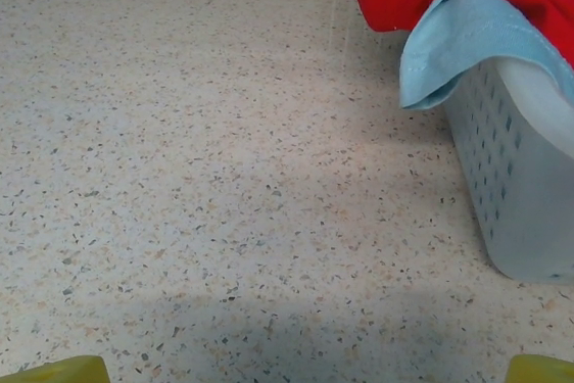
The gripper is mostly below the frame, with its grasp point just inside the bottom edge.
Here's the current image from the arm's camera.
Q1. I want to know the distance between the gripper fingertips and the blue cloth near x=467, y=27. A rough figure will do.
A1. Estimated at 5 in.

